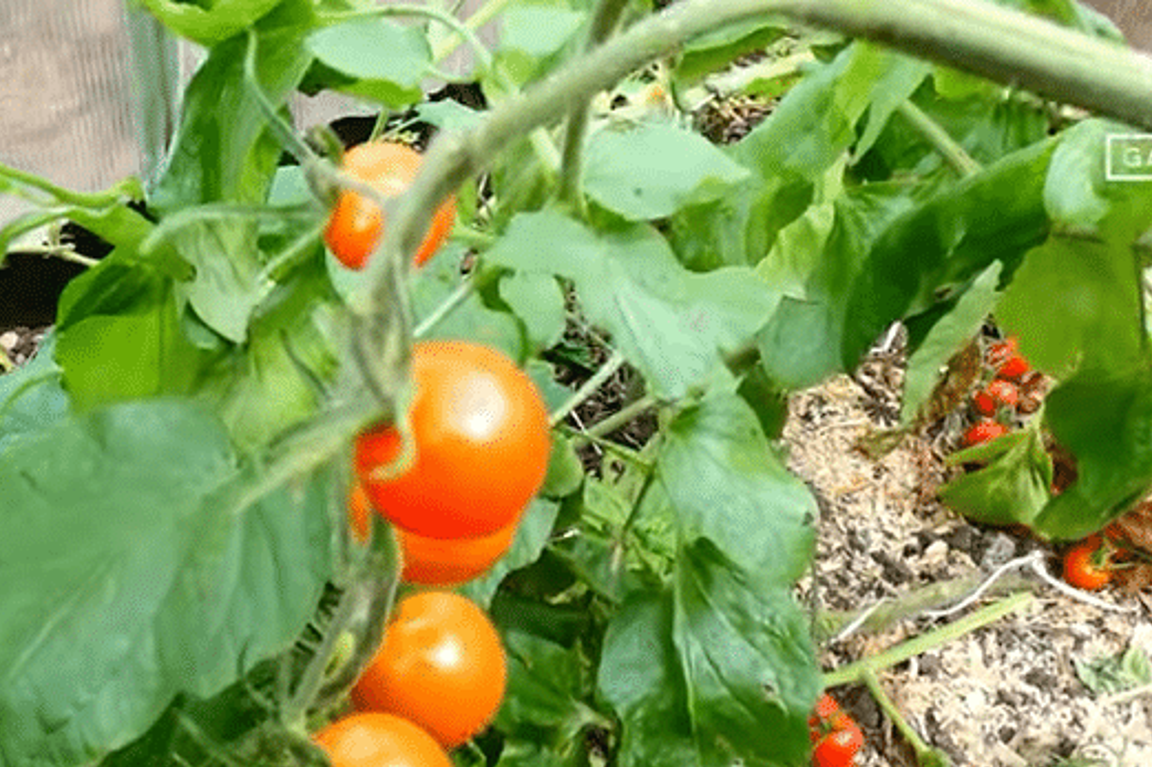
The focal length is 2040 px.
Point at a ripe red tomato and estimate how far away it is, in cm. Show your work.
Position in the image: (461, 445)
Opposite edges: (414, 533), (507, 356)
Apparent span = √((507 − 414)² + (533 − 356)²) = 200 px
Actual span ≈ 2.7 cm
Distance from the camera = focal length × actual span ÷ apparent span = 2040 × 2.7 ÷ 200 = 27.5 cm
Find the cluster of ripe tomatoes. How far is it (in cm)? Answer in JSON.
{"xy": [416, 653], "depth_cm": 32.7}
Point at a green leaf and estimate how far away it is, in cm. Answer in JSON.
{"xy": [38, 639], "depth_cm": 27.6}
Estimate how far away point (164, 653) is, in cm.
27.7
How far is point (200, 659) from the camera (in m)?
0.277
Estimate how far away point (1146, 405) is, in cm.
45.7
